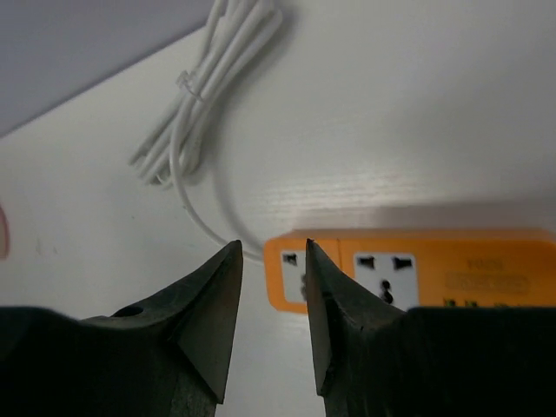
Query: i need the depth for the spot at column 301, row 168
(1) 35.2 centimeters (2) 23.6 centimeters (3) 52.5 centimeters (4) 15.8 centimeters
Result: (2) 23.6 centimeters
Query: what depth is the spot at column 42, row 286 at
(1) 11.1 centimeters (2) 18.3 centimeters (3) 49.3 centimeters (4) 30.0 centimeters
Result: (3) 49.3 centimeters
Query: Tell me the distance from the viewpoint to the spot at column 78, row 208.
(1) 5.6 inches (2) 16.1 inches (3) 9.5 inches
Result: (2) 16.1 inches
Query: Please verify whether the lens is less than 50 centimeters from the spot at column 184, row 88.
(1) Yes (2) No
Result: (1) Yes
